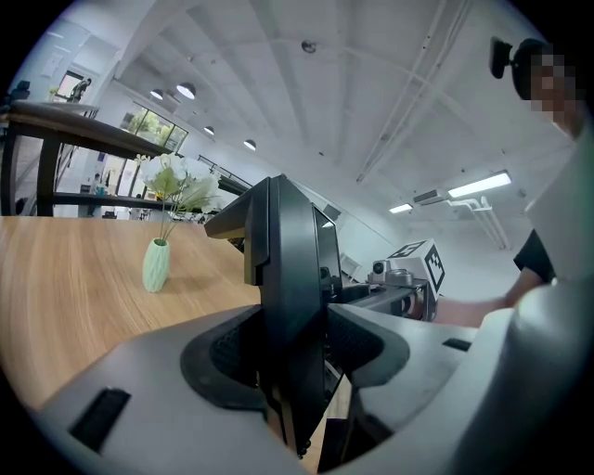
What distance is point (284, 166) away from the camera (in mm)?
5281

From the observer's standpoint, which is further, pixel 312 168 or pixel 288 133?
pixel 312 168

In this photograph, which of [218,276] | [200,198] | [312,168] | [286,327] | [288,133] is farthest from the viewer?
[312,168]

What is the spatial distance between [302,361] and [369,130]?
12.488 ft

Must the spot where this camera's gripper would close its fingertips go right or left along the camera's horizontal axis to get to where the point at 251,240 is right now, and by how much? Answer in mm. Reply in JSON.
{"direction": "left", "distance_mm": 40}

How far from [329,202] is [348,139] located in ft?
8.17

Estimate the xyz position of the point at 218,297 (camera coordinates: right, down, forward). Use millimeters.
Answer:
(-215, 165, 348)

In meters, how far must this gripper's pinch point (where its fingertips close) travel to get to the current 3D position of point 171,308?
0.32

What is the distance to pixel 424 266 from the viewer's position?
13.1 cm

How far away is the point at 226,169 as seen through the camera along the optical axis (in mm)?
5590

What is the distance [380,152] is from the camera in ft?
8.84

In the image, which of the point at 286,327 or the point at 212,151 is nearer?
the point at 286,327

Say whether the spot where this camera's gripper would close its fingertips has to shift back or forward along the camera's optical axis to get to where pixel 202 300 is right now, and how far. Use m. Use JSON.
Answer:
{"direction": "forward", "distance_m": 0.197}

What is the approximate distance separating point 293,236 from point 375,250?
552.7cm

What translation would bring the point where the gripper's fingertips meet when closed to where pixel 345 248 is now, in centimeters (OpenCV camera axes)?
(186.8, 30.7, 496.7)

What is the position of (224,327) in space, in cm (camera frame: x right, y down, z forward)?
(-4.0, 5.0, 6.6)

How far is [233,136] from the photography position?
5126 millimetres

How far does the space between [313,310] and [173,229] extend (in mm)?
622

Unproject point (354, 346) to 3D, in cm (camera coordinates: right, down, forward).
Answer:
(3.6, 6.6, 7.0)

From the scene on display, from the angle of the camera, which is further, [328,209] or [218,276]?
[328,209]

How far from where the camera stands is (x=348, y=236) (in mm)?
5082

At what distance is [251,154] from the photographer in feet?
18.02

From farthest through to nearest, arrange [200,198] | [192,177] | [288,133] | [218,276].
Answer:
[288,133], [218,276], [200,198], [192,177]

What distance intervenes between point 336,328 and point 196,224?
75.0 centimetres

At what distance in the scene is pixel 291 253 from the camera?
0.10m

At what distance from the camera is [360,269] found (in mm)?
4844

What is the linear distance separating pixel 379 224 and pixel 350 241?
1253mm
